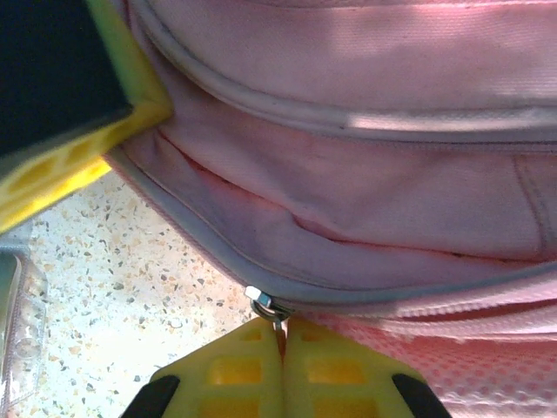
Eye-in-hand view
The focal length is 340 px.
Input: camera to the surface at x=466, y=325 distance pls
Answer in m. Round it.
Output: The surface at x=466, y=325 sits about 0.09 m away.
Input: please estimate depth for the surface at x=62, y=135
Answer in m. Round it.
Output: The camera is 0.06 m from the surface at x=62, y=135.
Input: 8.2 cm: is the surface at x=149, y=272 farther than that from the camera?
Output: Yes
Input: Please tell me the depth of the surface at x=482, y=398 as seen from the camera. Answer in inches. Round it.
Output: That's 4 in.
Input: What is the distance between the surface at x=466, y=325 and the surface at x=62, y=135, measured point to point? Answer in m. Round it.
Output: Close to 0.11 m.
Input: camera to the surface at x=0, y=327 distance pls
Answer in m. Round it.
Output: About 0.14 m.
